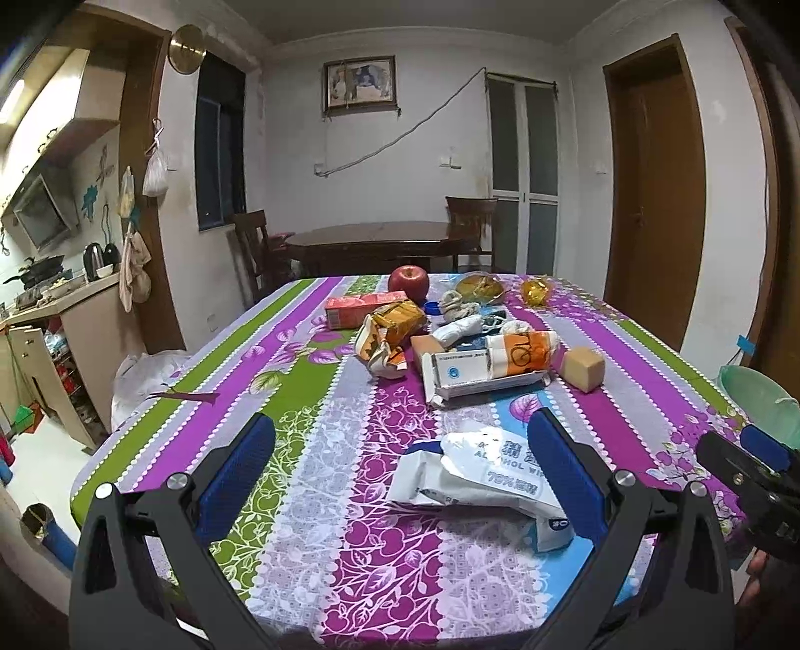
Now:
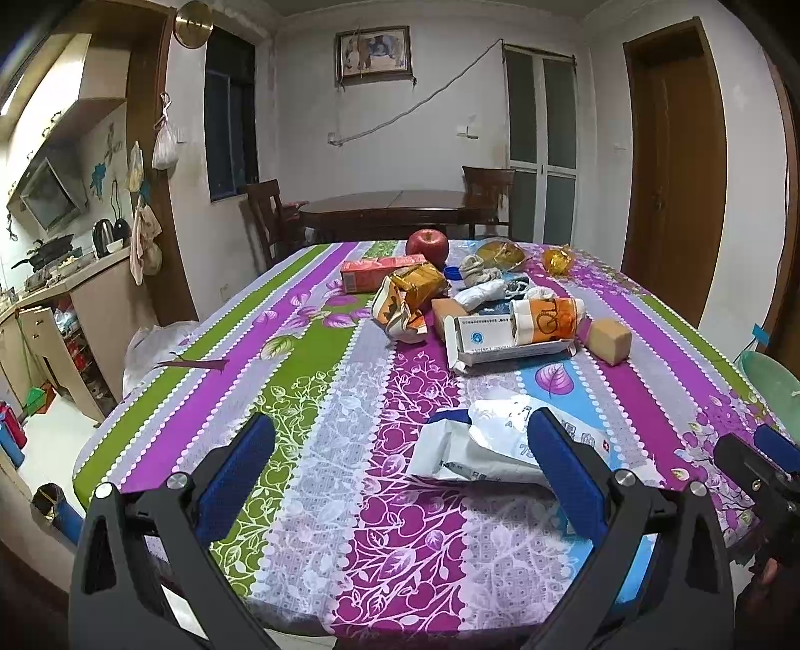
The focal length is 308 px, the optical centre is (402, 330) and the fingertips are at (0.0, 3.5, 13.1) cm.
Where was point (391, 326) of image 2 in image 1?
[372, 362]
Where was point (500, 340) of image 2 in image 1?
[476, 374]
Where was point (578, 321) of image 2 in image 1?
[551, 352]
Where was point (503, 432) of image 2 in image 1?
[473, 461]
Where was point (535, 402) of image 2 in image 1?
[505, 434]
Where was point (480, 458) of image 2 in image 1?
[452, 485]
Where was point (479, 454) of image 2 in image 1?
[451, 481]
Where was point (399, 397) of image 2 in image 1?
[380, 430]
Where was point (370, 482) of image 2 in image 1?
[353, 507]
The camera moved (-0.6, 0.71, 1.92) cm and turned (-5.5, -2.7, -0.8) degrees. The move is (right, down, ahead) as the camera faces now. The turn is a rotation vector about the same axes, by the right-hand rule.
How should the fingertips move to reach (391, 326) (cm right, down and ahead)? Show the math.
Match in image 1: (372, 362)
Lens distortion: small
With the camera's turn undone = (372, 362) rotated by (5.5, 2.7, 0.8) degrees = (386, 332)
Parallax in y = 332 - 326 = 6 px, too small to triangulate
Estimated depth ≈ 31.3 cm
Right of the camera = (x - centre x) × depth / focal length = (391 - 402) × 31.3 / 308 = -1.1 cm
Down from the camera = (y - centre y) × depth / focal length = (326 - 330) × 31.3 / 308 = -0.4 cm
Offset = (right, down, depth) - fingertips = (-1.1, -0.4, 31.3) - (0.0, 3.5, 13.1) = (-1.1, -3.9, 18.2) cm
Between the fingers? no
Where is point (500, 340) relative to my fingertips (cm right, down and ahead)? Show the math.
Match in image 1: (476, 374)
Lens distortion: too large to triangulate
Estimated depth ≈ 29.3 cm
Right of the camera ≈ 9.7 cm
Down from the camera ≈ 0.9 cm
Offset = (right, down, depth) - fingertips = (9.7, 0.9, 29.3) - (0.0, 3.5, 13.1) = (9.7, -2.6, 16.2) cm
Between the fingers? no
